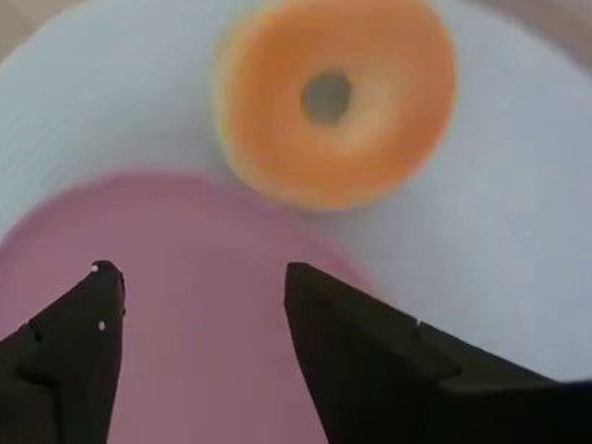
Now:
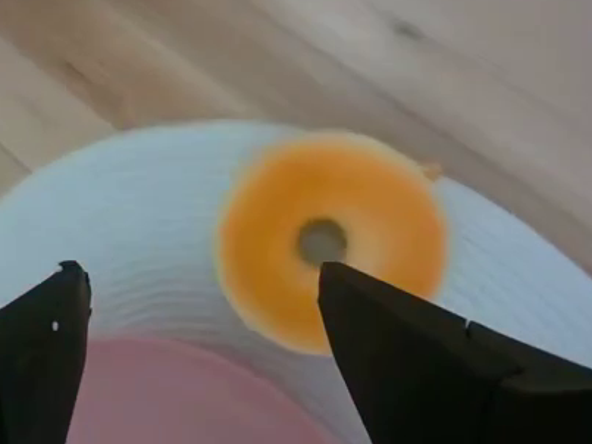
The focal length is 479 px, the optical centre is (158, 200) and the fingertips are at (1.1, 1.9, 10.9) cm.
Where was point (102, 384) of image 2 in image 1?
[110, 234]
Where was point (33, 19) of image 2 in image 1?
out of view
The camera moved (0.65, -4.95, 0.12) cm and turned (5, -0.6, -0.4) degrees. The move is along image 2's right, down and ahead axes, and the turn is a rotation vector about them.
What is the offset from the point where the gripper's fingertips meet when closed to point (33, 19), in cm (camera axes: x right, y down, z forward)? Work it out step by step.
Same point in image 1: out of view, so can't triangulate
Estimated depth: about 23.6 cm
Right of the camera = (x - centre x) * depth / focal length = (33 - 158) * 23.6 / 479 = -6.2 cm
Down from the camera = (y - centre y) * depth / focal length = (19 - 200) * 23.6 / 479 = -8.9 cm
From the fingertips = (right, down, depth) - fingertips = (-6.2, -8.9, 23.6) - (1.1, 1.9, 10.9) = (-7.3, -10.8, 12.7) cm
Between the fingers? no
